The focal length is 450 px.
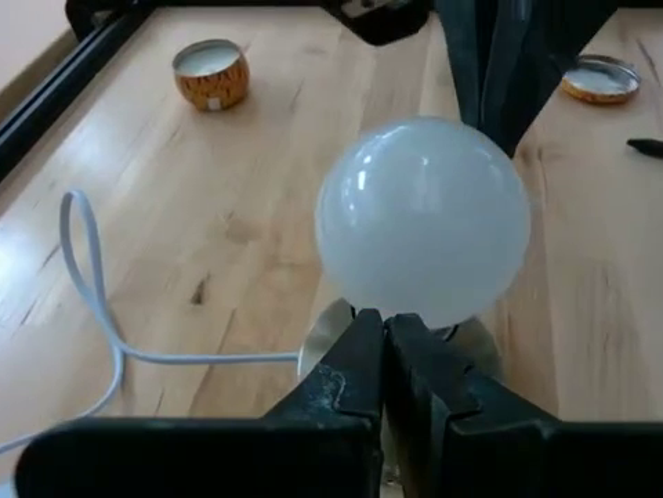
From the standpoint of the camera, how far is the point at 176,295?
0.893 ft

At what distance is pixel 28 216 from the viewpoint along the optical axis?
33.0cm

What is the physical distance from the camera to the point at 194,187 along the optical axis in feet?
1.081

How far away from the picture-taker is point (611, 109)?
333mm

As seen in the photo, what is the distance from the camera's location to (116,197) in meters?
0.332

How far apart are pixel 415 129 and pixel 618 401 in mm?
178

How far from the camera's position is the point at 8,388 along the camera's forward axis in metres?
0.247

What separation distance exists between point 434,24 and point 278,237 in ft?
0.950

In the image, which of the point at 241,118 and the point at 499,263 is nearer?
the point at 499,263

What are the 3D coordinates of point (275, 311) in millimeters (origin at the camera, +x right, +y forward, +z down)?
(-32, 258, 36)

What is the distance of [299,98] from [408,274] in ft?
1.004

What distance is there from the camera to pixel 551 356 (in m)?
0.224

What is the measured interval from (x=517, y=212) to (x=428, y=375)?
6.0 centimetres

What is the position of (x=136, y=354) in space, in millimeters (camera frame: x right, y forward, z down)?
(-108, 249, 59)

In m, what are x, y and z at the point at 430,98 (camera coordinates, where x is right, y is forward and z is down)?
(0.081, 0.364, -0.122)

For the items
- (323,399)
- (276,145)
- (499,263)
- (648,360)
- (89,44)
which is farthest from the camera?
(89,44)

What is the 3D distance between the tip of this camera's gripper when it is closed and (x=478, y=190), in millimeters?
42

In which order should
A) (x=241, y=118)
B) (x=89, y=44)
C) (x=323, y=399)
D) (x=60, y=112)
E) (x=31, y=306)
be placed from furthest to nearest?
1. (x=89, y=44)
2. (x=60, y=112)
3. (x=241, y=118)
4. (x=31, y=306)
5. (x=323, y=399)

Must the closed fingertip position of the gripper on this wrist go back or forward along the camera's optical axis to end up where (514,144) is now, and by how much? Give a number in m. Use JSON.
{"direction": "forward", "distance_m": 0.026}

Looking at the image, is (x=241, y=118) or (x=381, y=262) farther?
(x=241, y=118)

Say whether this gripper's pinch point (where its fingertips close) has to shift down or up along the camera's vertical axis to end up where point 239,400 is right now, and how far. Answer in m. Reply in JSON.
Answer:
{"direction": "down", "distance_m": 0.057}

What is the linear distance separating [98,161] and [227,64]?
0.128 meters

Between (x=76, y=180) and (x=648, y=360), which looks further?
(x=76, y=180)

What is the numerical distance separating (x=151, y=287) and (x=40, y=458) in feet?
0.851

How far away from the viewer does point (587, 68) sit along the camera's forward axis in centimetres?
35.8

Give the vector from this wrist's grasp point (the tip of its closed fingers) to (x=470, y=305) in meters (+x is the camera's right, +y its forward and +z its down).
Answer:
(0.022, 0.003, -0.006)

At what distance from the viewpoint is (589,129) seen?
32.2cm
